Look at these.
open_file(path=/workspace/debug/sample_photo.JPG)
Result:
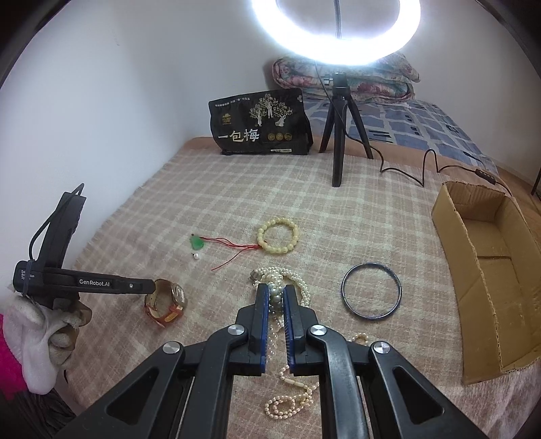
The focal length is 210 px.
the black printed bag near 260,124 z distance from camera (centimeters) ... 41.5
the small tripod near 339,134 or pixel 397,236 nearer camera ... pixel 397,236
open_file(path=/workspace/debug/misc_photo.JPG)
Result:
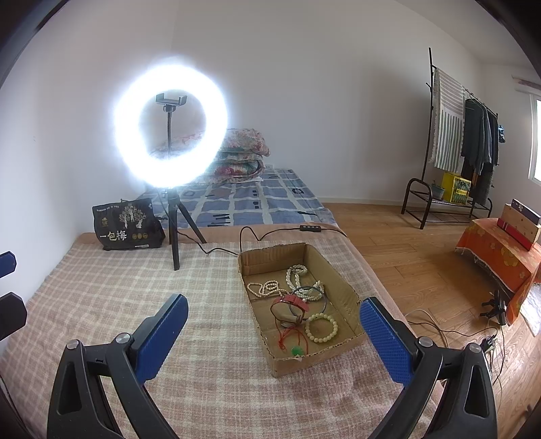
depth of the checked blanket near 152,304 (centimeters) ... 36.6
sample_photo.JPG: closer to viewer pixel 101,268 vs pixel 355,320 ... pixel 355,320
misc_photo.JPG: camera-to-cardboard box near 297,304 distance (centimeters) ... 32.1
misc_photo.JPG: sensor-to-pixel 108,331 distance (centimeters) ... 28.1
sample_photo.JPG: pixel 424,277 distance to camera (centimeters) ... 19.4
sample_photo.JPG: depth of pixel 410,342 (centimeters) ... 15.2
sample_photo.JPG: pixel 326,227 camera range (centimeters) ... 27.5
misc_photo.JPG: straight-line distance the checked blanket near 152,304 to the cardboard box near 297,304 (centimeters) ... 29.6
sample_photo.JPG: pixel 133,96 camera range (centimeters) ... 36.5
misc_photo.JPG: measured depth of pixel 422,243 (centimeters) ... 125.8
